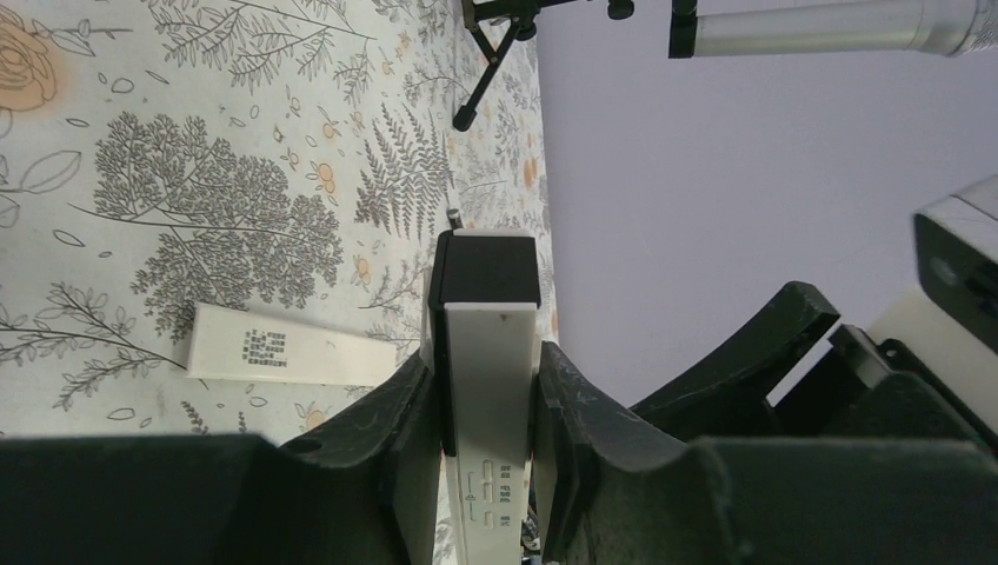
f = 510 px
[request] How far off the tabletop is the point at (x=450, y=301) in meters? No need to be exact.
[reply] 0.13 metres
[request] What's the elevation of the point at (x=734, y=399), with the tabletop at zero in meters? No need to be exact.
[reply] 0.20 metres
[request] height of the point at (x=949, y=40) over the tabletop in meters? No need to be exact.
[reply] 0.37 metres
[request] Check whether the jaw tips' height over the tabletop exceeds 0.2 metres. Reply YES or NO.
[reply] NO
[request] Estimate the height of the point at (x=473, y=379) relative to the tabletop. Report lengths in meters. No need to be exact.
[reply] 0.13 metres
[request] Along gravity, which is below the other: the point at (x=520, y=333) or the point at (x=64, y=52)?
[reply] the point at (x=64, y=52)
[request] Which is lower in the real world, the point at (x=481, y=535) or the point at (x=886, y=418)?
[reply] the point at (x=481, y=535)
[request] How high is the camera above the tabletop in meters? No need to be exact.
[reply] 0.18 metres
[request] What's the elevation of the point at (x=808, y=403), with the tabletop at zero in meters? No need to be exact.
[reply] 0.23 metres
